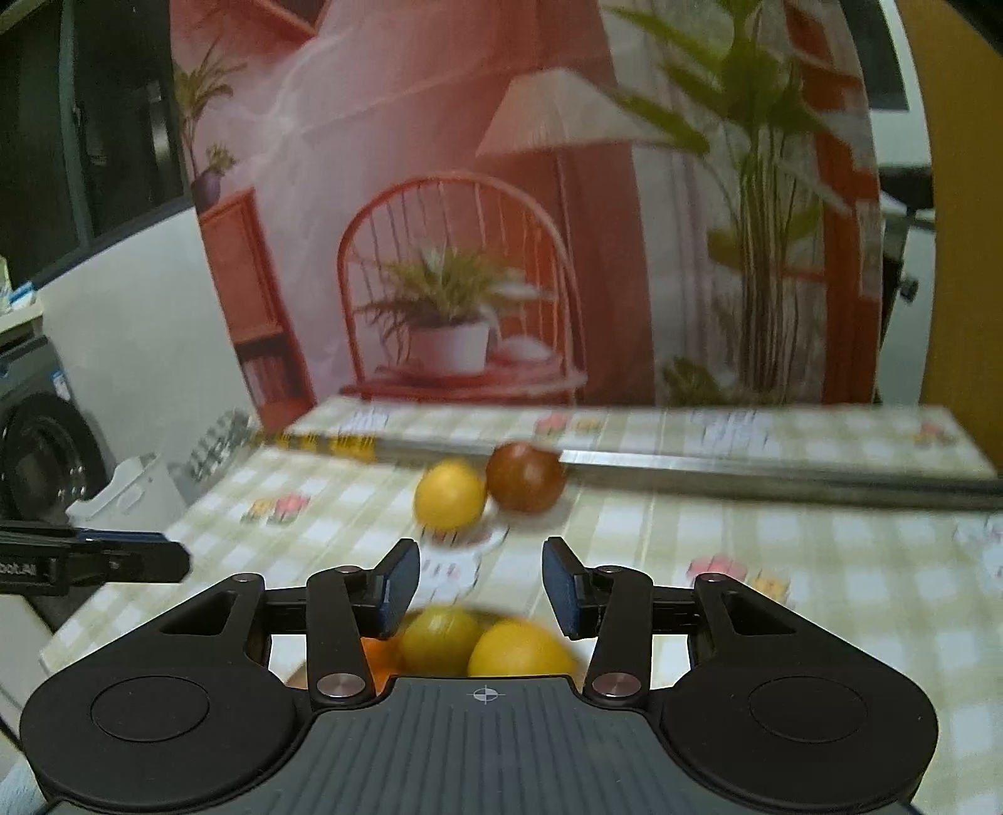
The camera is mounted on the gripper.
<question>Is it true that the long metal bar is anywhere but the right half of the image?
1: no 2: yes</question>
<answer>1: no</answer>
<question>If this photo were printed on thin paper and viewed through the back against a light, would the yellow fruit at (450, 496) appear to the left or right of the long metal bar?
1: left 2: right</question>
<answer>2: right</answer>
